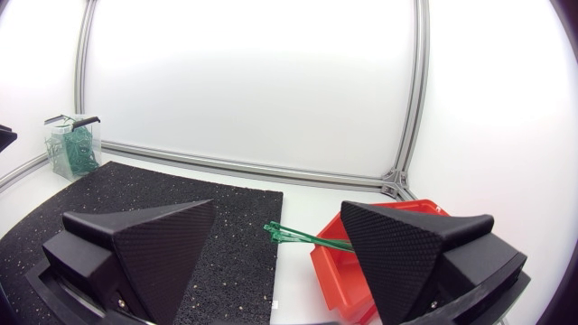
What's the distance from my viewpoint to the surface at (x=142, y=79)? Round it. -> approximately 58 centimetres
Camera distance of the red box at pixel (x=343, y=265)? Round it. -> approximately 30 centimetres
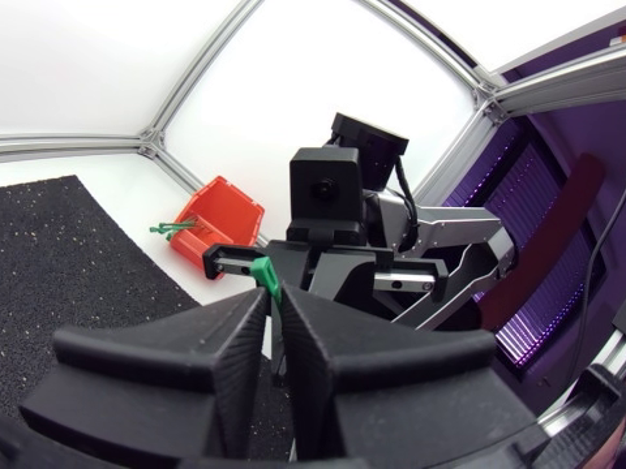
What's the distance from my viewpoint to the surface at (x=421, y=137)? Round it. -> approximately 74 centimetres
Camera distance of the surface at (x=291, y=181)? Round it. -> approximately 19 centimetres
